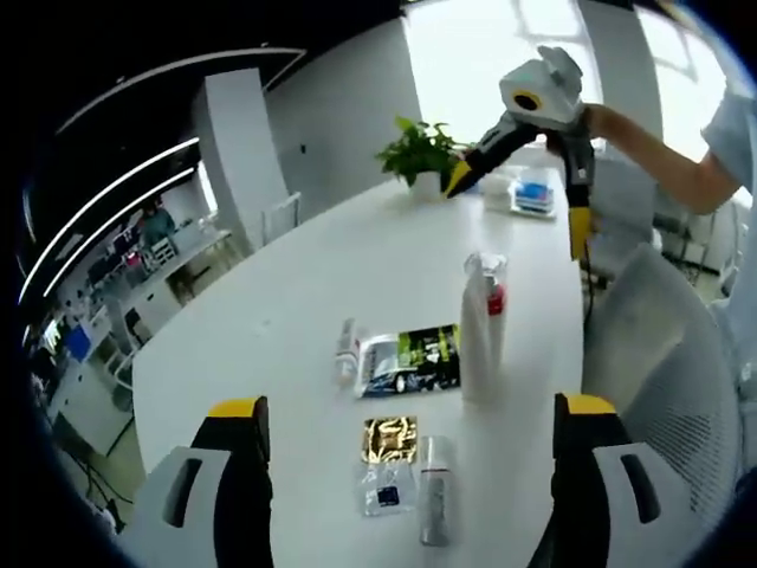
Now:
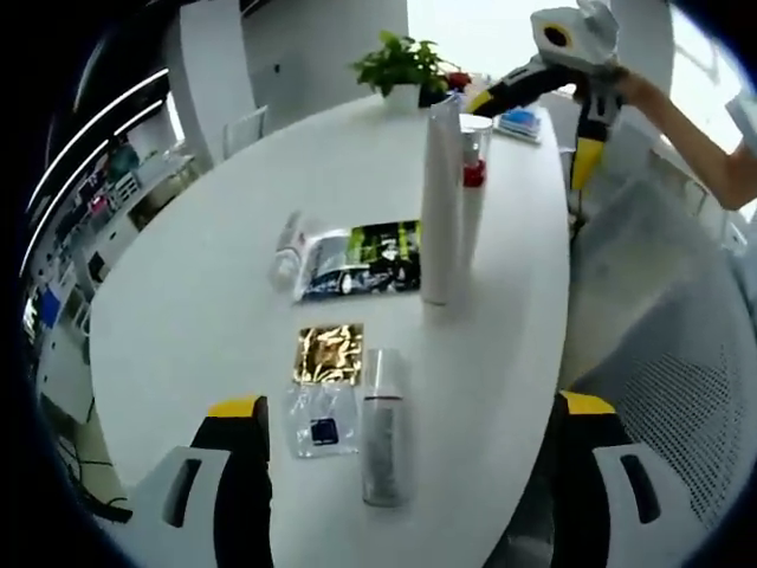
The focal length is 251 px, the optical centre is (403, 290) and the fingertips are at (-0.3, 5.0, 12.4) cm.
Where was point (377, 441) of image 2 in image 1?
[431, 501]
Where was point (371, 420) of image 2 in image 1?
[426, 487]
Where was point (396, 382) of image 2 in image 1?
[445, 459]
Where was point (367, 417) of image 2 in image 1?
[422, 484]
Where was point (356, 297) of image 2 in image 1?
[409, 395]
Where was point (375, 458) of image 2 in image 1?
[429, 513]
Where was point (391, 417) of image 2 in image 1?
[442, 483]
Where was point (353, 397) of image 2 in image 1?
[410, 471]
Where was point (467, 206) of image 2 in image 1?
[494, 325]
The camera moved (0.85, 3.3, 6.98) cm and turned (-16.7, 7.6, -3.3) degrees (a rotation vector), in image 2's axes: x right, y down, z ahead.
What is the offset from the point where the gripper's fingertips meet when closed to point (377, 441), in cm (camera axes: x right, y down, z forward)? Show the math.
Same point in image 1: (431, 501)
Lens distortion: too large to triangulate
Estimated depth ≈ 14.6 cm
Right of the camera ≈ -1.7 cm
Down from the camera ≈ 10.2 cm
Offset = (right, down, depth) - fingertips = (-1.7, 10.2, 14.6) - (-0.3, 5.0, 12.4) = (-1.4, 5.2, 2.2) cm
Between the fingers? no
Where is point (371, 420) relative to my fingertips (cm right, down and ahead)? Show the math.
Same point in image 1: (426, 487)
Lens distortion: too large to triangulate
Estimated depth ≈ 15.5 cm
Right of the camera ≈ -2.2 cm
Down from the camera ≈ 8.9 cm
Offset = (right, down, depth) - fingertips = (-2.2, 8.9, 15.5) - (-0.3, 5.0, 12.4) = (-1.9, 3.9, 3.1) cm
Between the fingers? no
